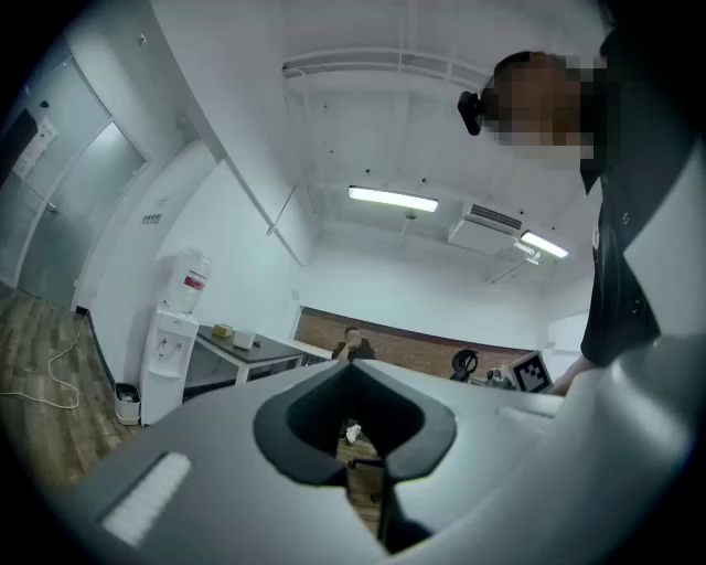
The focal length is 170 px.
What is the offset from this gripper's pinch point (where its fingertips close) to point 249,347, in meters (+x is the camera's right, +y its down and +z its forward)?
(-0.788, 0.444, 1.001)

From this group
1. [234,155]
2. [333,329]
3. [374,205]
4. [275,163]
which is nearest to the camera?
[234,155]

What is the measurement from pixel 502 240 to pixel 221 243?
352.9cm

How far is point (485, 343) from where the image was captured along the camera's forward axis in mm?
2634

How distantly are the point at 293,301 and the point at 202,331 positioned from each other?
6.643 ft

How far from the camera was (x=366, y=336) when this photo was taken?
2.986m

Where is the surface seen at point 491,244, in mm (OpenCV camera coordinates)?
(2153, -585, 2100)

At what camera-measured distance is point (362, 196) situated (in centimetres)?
214.0

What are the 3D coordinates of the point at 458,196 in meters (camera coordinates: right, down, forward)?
(1.633, -1.312, 2.141)

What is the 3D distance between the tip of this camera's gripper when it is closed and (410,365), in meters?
3.209

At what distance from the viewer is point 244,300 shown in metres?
1.803

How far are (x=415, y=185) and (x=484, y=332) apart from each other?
9.850ft

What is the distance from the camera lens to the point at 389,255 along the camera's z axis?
3349 mm

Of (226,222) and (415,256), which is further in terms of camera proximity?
(415,256)

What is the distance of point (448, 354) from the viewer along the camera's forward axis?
2.764m

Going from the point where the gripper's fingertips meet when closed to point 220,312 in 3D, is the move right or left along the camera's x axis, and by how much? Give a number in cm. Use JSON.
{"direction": "left", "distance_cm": 137.5}

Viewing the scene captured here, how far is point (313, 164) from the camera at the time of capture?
88.89 inches

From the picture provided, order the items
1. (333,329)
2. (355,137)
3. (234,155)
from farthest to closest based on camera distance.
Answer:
(333,329) → (355,137) → (234,155)

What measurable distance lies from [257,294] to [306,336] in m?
1.380

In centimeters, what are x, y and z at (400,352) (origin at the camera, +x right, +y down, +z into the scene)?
(89.6, 129.1, 284.8)

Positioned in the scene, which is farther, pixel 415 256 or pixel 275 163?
pixel 415 256

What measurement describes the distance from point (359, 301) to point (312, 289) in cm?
93.3

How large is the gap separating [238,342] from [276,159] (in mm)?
2025

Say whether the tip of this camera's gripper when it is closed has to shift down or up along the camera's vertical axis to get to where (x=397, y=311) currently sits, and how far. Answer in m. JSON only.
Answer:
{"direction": "down", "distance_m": 0.490}

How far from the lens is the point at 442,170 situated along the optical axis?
1.939 m

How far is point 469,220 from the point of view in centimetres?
191.5
